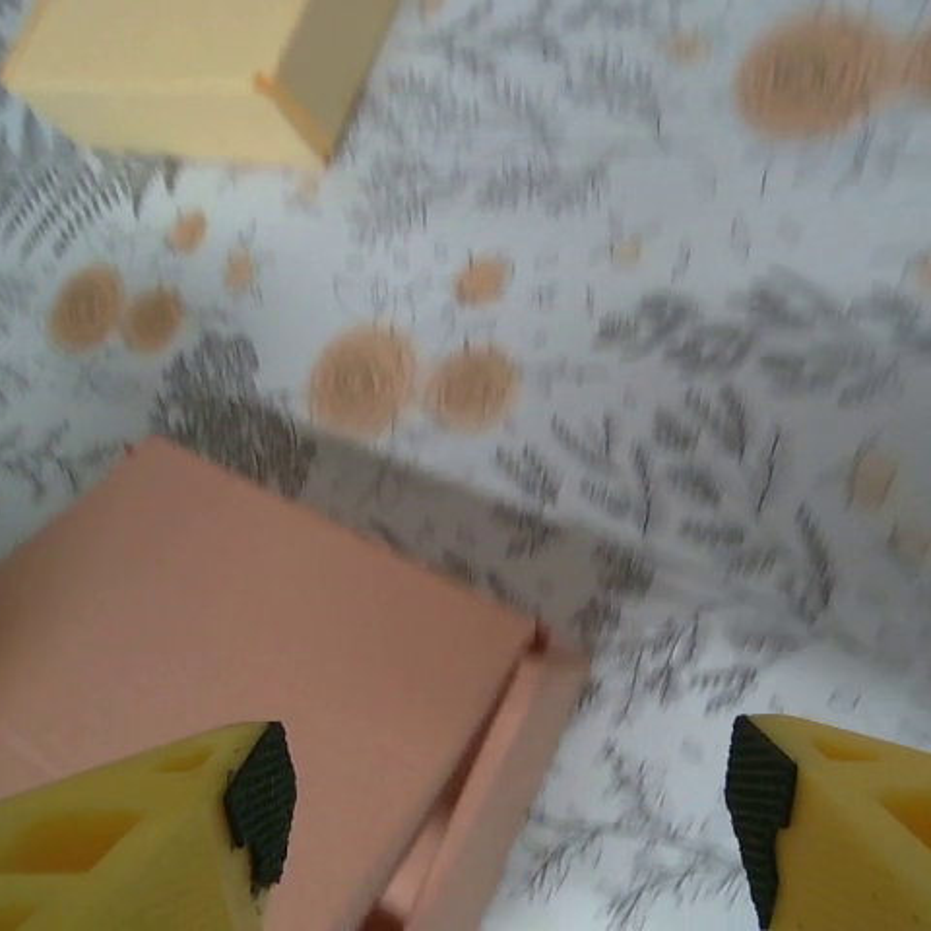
How far does the yellow box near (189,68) lie from the point of view of this shot (millimeters)? Answer in a sentence. Answer: From where the picture was taken, the yellow box is about 271 mm away.
Calculate the tool-frame translation, excluding approach, that aligns the gripper with the yellow box. In millimeters, please. Answer in a sentence. Answer: To face the yellow box head-on, the hand should translate 112 mm left and 87 mm up.
